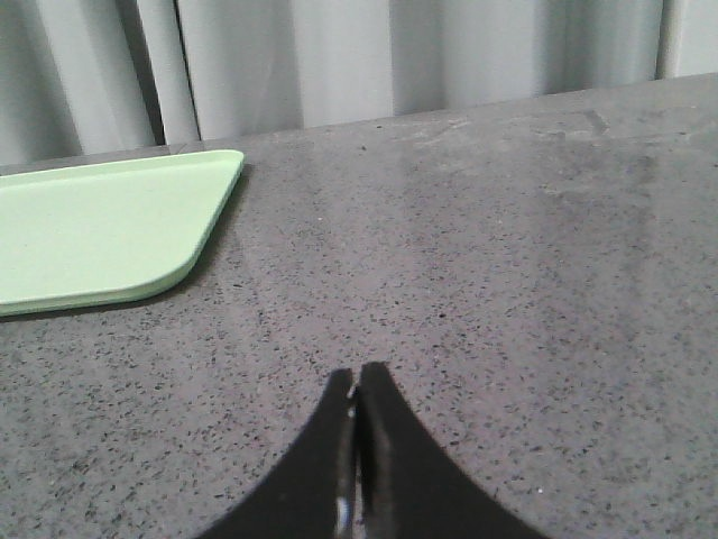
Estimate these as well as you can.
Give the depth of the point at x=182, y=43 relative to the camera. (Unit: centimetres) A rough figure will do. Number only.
60
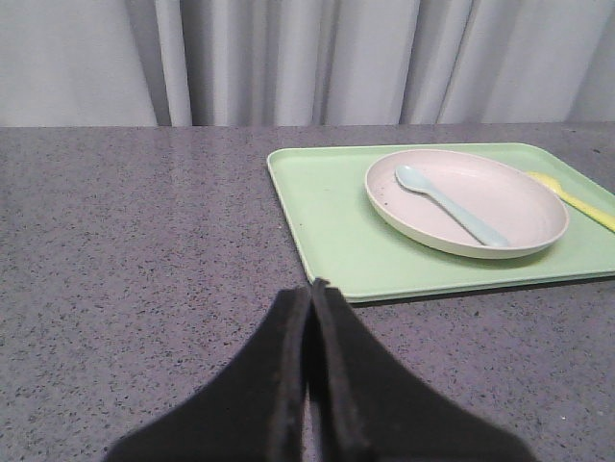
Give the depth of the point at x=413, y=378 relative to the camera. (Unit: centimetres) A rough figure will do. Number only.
8
